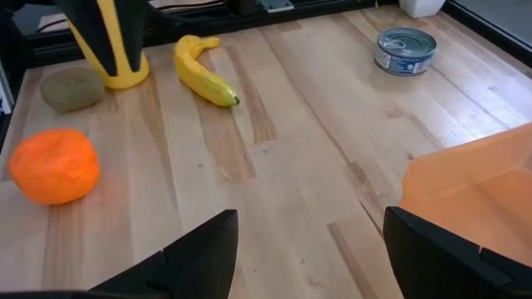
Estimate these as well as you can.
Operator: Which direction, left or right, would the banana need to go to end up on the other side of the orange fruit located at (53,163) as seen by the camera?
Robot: left
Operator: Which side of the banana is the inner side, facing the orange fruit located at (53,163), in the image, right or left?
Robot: left
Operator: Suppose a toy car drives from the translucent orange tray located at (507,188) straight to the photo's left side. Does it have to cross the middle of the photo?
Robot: yes
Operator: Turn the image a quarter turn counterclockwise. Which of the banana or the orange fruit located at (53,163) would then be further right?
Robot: the orange fruit
